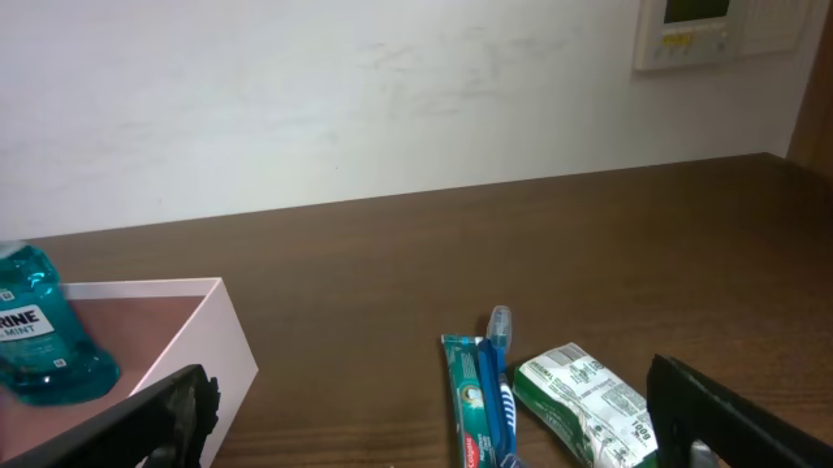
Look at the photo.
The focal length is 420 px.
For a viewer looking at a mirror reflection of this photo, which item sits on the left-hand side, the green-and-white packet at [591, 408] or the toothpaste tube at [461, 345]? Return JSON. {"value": "the green-and-white packet"}
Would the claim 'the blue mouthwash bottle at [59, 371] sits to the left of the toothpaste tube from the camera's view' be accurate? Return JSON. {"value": "yes"}
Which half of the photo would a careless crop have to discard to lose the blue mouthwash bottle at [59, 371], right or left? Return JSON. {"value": "left"}
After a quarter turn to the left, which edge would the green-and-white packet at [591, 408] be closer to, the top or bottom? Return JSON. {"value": "top"}
